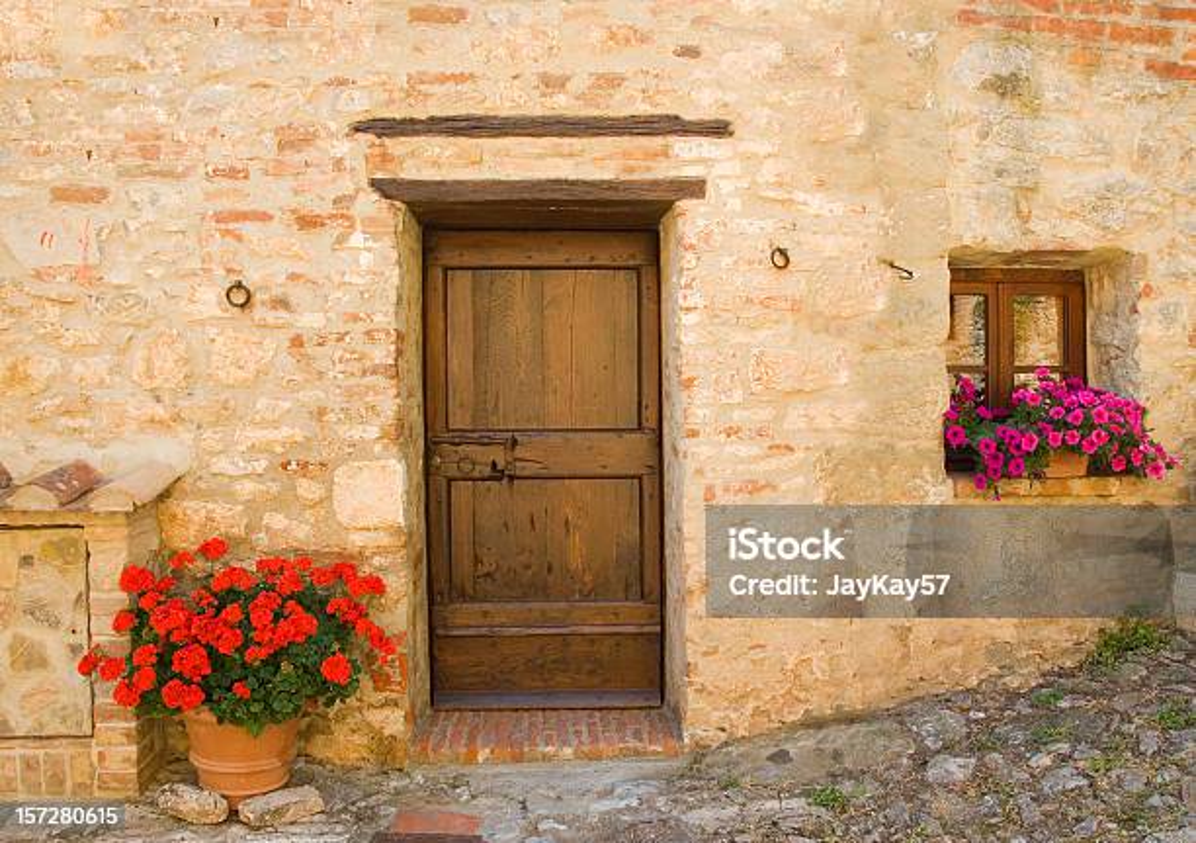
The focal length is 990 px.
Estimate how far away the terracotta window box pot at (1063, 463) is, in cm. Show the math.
Endpoints: (1044, 469), (1088, 469)
Physical span ~ 16.7 cm
Apparent span = 1088 - 1044 = 44 px
Depth = focal length * physical span / apparent span = 990 * 16.7 / 44 = 375.8 cm
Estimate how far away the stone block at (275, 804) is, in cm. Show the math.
Endpoints: (238, 818), (322, 797)
Physical span ~ 28.4 cm
Apparent span = sqrt((322 - 238)**2 + (818 - 797)**2) = 87 px
Depth = focal length * physical span / apparent span = 990 * 28.4 / 87 = 323.2 cm
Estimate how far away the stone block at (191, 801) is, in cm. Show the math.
Endpoints: (155, 791), (227, 819)
Physical span ~ 25.4 cm
Apparent span = sqrt((227 - 155)**2 + (819 - 791)**2) = 77 px
Depth = focal length * physical span / apparent span = 990 * 25.4 / 77 = 326.6 cm
